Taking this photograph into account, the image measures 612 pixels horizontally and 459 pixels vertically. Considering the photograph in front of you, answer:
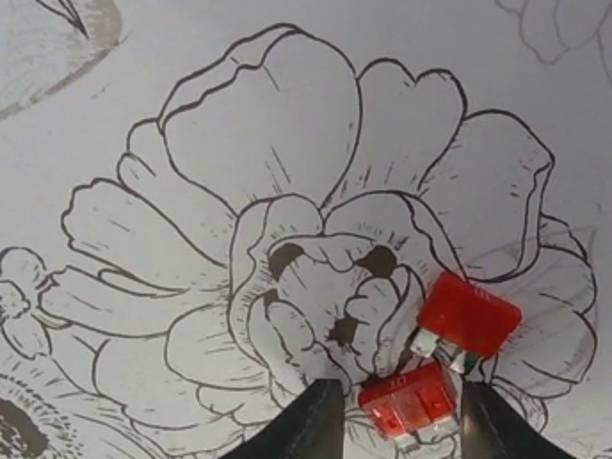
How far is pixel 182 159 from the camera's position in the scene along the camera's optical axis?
13.9 cm

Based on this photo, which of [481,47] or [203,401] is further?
[203,401]

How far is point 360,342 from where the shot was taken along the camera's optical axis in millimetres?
147

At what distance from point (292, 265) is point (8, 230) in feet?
0.184

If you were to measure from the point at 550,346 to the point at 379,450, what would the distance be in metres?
0.046

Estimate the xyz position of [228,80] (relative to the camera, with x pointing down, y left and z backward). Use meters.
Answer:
(-0.027, 0.014, -0.133)

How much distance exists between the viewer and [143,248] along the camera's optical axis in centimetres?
14.5

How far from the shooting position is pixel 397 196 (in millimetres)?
136

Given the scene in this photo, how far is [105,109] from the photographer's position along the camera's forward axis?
13.7 centimetres

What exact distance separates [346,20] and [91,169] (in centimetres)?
5.6

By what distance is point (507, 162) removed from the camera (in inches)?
5.21

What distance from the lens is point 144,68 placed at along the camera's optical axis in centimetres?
13.4

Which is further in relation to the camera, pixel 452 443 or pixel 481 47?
pixel 452 443

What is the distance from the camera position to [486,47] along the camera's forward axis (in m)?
0.127

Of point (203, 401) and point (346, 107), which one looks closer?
point (346, 107)

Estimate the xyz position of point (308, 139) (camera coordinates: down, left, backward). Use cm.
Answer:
(-1.7, -0.1, -13.5)

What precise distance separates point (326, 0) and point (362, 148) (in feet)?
0.087

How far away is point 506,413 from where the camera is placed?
0.366 feet

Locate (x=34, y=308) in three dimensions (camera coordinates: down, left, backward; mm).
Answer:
(17, 56, -152)

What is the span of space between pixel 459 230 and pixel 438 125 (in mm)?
21

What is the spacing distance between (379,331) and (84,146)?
0.068 meters
